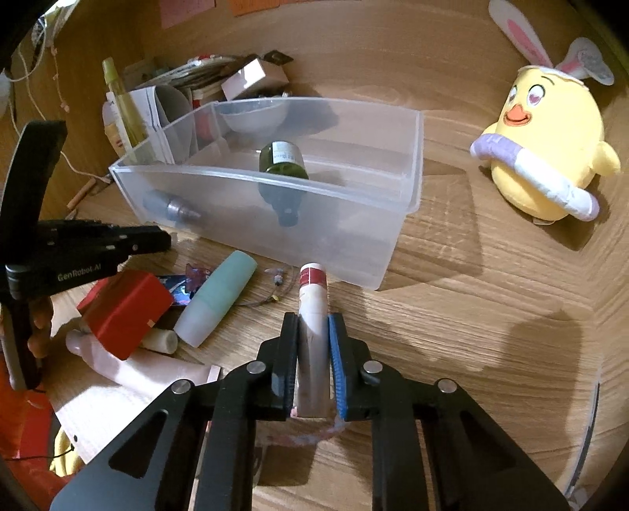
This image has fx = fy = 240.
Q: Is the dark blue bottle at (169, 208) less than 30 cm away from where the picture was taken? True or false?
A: true
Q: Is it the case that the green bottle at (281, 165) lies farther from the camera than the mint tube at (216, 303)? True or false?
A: true
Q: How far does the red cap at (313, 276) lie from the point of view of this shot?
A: about 13.3 cm
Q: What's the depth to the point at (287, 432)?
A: about 10.2 cm
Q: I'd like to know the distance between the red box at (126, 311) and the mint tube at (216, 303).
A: about 5.8 cm
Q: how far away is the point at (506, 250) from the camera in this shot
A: about 16.2 cm
